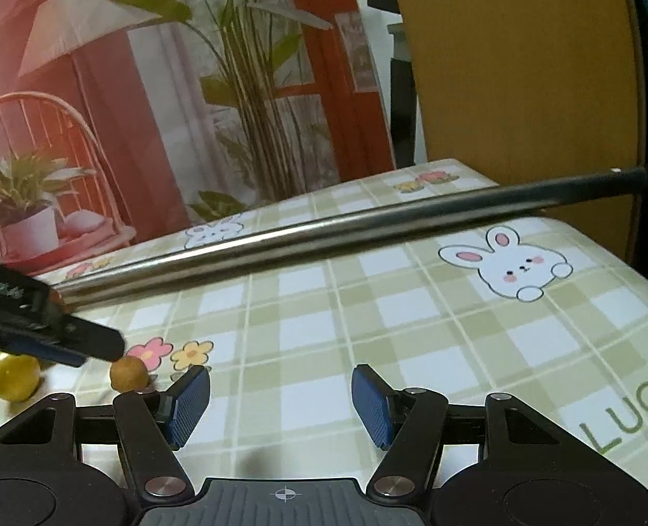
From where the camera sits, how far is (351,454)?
16.0 cm

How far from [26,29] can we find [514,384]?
82.9 centimetres

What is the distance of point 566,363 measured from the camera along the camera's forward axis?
172 millimetres

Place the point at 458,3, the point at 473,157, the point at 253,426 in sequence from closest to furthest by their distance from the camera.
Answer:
the point at 253,426
the point at 458,3
the point at 473,157

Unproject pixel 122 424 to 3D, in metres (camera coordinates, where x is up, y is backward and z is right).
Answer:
(-0.036, -0.073, -0.044)

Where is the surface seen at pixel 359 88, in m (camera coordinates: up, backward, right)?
(0.303, -0.629, 0.068)

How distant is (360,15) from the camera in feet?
1.87

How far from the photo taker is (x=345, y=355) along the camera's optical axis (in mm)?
219

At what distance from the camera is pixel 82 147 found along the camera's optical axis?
1.905 ft

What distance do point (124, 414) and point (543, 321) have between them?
21.7 cm

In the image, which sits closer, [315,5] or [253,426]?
[253,426]

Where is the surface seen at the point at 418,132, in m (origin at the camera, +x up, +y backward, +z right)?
(0.333, -0.942, 0.247)

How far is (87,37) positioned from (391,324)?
2.175ft

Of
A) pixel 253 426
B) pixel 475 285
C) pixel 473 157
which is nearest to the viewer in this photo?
pixel 253 426

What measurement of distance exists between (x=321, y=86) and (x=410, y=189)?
0.31 metres

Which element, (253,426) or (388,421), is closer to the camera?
(388,421)

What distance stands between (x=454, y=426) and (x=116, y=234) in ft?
2.40

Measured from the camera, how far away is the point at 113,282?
33.3 cm

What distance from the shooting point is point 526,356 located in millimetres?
185

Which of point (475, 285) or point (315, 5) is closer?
point (475, 285)

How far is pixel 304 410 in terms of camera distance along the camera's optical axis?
18.9 centimetres

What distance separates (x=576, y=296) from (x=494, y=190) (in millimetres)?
135

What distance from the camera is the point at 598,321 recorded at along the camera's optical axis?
189mm
